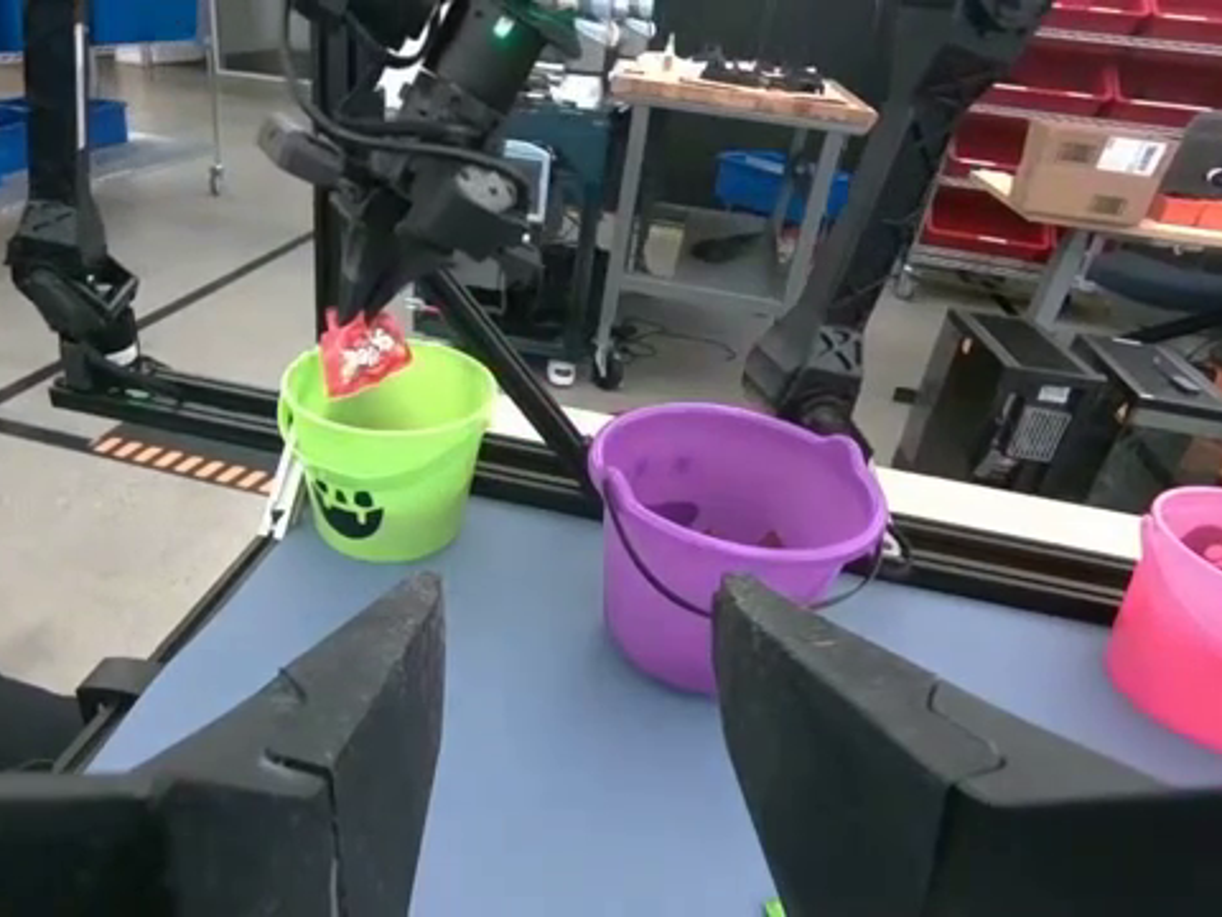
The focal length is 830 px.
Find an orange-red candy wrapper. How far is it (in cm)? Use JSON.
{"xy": [362, 347], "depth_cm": 52.4}
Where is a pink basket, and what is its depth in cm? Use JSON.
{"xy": [1210, 650], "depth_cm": 46.9}
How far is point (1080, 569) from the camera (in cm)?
61.7
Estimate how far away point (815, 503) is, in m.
0.509
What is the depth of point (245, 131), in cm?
523.7
